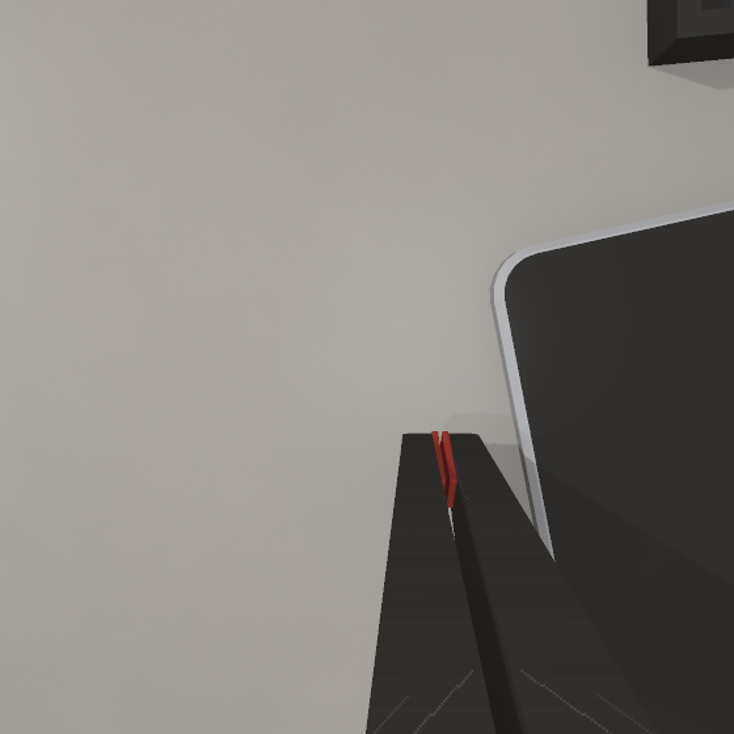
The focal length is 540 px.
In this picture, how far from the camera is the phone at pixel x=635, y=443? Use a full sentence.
As far as I can tell, the phone at pixel x=635, y=443 is 11.8 centimeters from the camera.
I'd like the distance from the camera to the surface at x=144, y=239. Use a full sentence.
Looking through the camera, the surface at x=144, y=239 is about 12.7 centimeters away.
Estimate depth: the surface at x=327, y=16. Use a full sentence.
Seen from the camera, the surface at x=327, y=16 lies at a depth of 12.0 centimeters.
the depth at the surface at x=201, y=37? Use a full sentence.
The camera sees the surface at x=201, y=37 at a depth of 12.2 centimeters.
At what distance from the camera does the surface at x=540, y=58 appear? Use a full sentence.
Seen from the camera, the surface at x=540, y=58 lies at a depth of 11.9 centimeters.
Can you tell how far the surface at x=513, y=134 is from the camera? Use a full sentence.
The z-distance from the camera to the surface at x=513, y=134 is 12.1 centimeters.
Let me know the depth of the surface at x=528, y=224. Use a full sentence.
The distance between the lens and the surface at x=528, y=224 is 12.3 centimeters.
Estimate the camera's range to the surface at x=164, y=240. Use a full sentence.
The camera sees the surface at x=164, y=240 at a depth of 12.7 centimeters.
